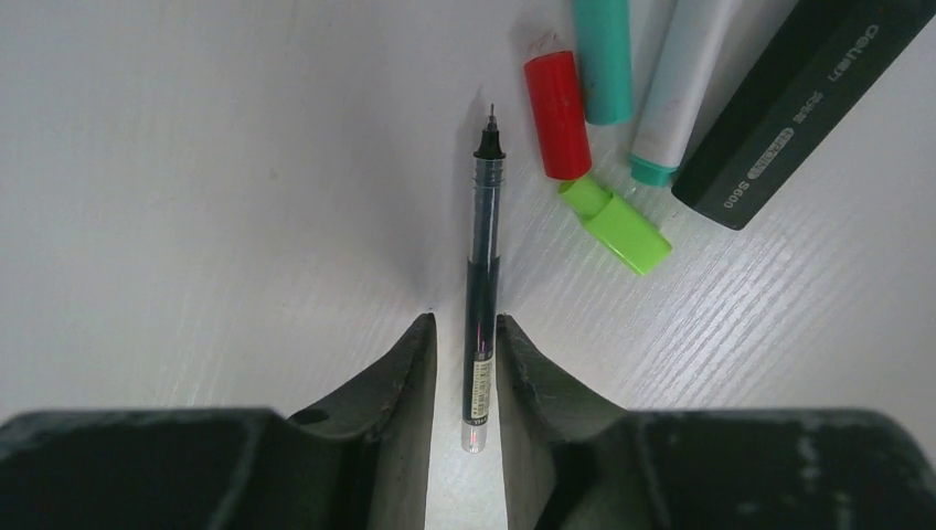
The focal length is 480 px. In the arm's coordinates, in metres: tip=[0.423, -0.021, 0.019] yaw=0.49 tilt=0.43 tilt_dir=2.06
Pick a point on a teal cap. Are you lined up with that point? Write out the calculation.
Teal cap: at (613, 46)
Spot straight below the gripper: (465, 320)
Offset right in the picture ≈ 0.035 m
Offset up in the picture ≈ 0.079 m
Picture right, in the arm's axes = (cos(yaw), sin(yaw)) = (cos(0.49), sin(0.49)) = (0.882, 0.471)
Picture up, in the arm's axes = (-sin(yaw), cos(yaw)) = (-0.471, 0.882)
Move = offset right × picture right + offset up × picture up = 0.035 × (0.882, 0.471) + 0.079 × (-0.471, 0.882) = (-0.006, 0.086) m
New position = tip + move = (0.423, -0.021) + (-0.006, 0.086) = (0.417, 0.065) m
Distance to move = √((-0.006)² + 0.086²) = 0.086 m
Lined up (within 0.02 m)? 0.086 ≥ 0.02, so no
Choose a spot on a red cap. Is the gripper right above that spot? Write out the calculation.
Red cap: at (551, 76)
Spot straight below the gripper: (465, 320)
Offset right in the picture ≈ 0.022 m
Offset up in the picture ≈ 0.072 m
Picture right, in the arm's axes = (cos(yaw), sin(yaw)) = (cos(0.49), sin(0.49)) = (0.882, 0.471)
Picture up, in the arm's axes = (-sin(yaw), cos(yaw)) = (-0.471, 0.882)
Move = offset right × picture right + offset up × picture up = 0.022 × (0.882, 0.471) + 0.072 × (-0.471, 0.882) = (-0.015, 0.074) m
New position = tip + move = (0.423, -0.021) + (-0.015, 0.074) = (0.408, 0.053) m
Distance to move = √((-0.015)² + 0.074²) = 0.076 m
Lined up (within 0.02 m)? 0.076 ≥ 0.02, so no
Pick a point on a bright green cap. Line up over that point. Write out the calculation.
Bright green cap: at (615, 223)
Spot straight below the gripper: (465, 320)
Offset right in the picture ≈ 0.041 m
Offset up in the picture ≈ 0.035 m
Picture right, in the arm's axes = (cos(yaw), sin(yaw)) = (cos(0.49), sin(0.49)) = (0.882, 0.471)
Picture up, in the arm's axes = (-sin(yaw), cos(yaw)) = (-0.471, 0.882)
Move = offset right × picture right + offset up × picture up = 0.041 × (0.882, 0.471) + 0.035 × (-0.471, 0.882) = (0.020, 0.050) m
New position = tip + move = (0.423, -0.021) + (0.020, 0.050) = (0.443, 0.029) m
Distance to move = √(0.020² + 0.050²) = 0.054 m
Lined up before the move (within 0.02 m)? 0.054 ≥ 0.02, so no
